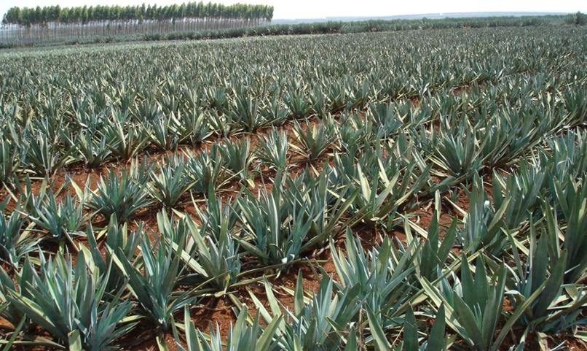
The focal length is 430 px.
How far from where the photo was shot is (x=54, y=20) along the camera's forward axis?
56.6 metres

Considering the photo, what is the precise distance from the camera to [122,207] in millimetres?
2768

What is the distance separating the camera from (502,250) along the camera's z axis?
6.77 ft

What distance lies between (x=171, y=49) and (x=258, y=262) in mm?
15829

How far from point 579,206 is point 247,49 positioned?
13.9 m

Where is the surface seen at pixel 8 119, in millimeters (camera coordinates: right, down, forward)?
(-2739, -539, 4156)

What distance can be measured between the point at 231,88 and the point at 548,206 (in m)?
5.40

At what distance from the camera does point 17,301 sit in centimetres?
152

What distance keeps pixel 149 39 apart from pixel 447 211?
1414 inches

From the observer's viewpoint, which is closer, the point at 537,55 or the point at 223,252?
the point at 223,252

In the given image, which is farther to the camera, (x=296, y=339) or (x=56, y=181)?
(x=56, y=181)

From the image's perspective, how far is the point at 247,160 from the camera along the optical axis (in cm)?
364

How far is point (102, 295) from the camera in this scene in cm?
175

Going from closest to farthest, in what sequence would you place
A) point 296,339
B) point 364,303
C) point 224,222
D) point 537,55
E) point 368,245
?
point 296,339, point 364,303, point 224,222, point 368,245, point 537,55

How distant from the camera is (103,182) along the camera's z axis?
283 centimetres

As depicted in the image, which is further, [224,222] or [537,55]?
[537,55]

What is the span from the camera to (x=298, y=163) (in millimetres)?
3854

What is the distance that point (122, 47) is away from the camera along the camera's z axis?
21594 mm

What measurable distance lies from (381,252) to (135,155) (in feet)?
10.5

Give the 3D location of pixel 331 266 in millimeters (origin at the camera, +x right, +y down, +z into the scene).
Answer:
(200, 477, 2266)

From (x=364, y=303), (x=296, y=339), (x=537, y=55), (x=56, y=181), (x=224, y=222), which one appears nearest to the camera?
(x=296, y=339)

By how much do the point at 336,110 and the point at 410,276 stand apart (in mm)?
4187

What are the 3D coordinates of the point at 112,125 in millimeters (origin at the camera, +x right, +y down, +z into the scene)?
(-1809, -502, 4324)
